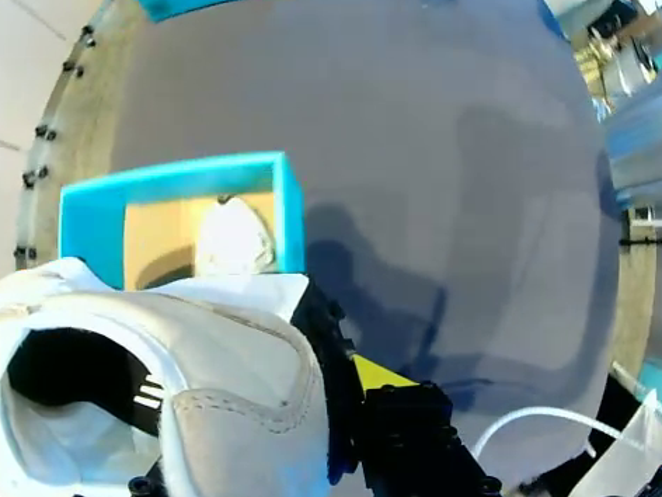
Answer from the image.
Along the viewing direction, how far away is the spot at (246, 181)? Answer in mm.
319mm.
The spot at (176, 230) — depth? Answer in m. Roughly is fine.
0.39m.
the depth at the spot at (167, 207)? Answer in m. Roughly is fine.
0.39m.
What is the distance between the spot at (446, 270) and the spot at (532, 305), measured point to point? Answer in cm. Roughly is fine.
18cm.
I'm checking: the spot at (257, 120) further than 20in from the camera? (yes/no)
No.
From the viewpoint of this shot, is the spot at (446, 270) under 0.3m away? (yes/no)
No.
